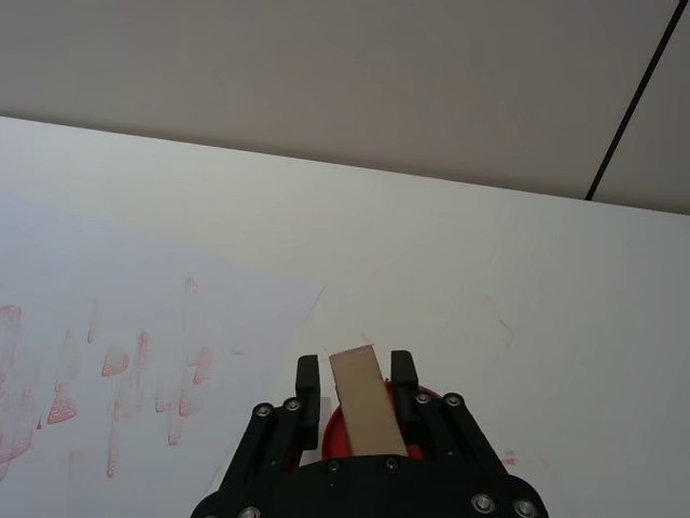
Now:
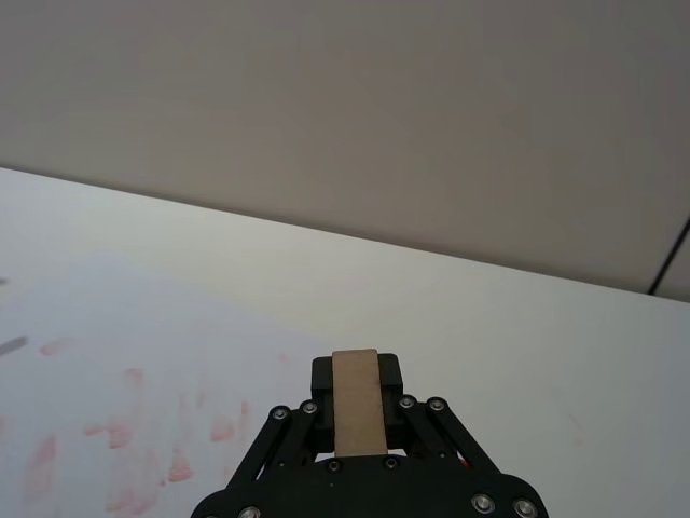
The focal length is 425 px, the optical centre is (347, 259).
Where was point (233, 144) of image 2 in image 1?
[131, 57]
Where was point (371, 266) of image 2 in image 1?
[298, 186]
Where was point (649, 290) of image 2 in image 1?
[587, 194]
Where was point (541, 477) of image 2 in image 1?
[476, 384]
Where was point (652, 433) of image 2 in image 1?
[588, 330]
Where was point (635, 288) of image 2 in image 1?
[575, 194]
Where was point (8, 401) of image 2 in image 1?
out of view
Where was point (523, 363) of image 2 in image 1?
[459, 273]
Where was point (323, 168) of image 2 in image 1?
[239, 81]
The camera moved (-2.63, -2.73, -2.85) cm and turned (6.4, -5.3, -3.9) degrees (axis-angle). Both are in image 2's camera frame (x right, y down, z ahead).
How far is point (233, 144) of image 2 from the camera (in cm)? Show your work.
Same point in image 1: (131, 57)
Lens distortion: small
Without the rotation = (131, 57) rotated by (-6.4, 5.3, 3.9) degrees = (198, 107)
Disparity in y = 107 - 144 = -37 px
Pixels from centre = 107 - 259 = -152 px
Depth = (focal length * move down - pixels from centre * move ahead) / disparity = (425 * (-2.73) - (-152) * (-2.85)) / (-37) = (-1160.25 - 433.2) / (-37) = -1593.45 / (-37) = 43.1 cm
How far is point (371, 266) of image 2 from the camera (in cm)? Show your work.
Same point in image 1: (298, 186)
Lens distortion: small
Without the rotation = (298, 186) rotated by (-6.4, 5.3, 3.9) degrees = (341, 233)
Disparity in y = 233 - 266 = -33 px
Pixels from centre = 233 - 259 = -26 px
Depth = (focal length * move down - pixels from centre * move ahead) / disparity = (425 * (-2.73) - (-26) * (-2.85)) / (-33) = (-1160.25 - 74.1) / (-33) = -1234.35 / (-33) = 37.4 cm
